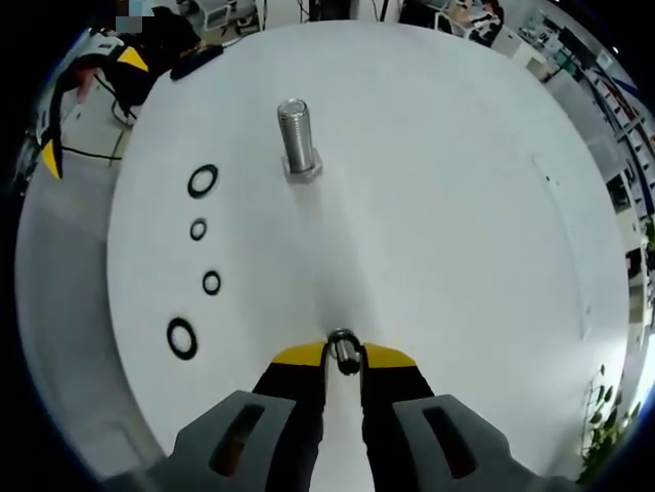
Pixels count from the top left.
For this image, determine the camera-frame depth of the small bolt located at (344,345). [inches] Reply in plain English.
The z-distance from the camera to the small bolt located at (344,345) is 4.8 in.
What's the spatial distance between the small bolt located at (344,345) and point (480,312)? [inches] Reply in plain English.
Point (480,312) lies at a distance from the small bolt located at (344,345) of about 4.6 in.
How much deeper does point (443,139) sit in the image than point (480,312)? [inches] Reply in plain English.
The offset in depth of point (443,139) relative to point (480,312) is 1.5 in.
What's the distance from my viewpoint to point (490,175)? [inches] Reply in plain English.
The picture puts point (490,175) at a depth of 6.9 in.
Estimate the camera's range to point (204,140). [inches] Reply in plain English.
The depth of point (204,140) is 6.9 in.
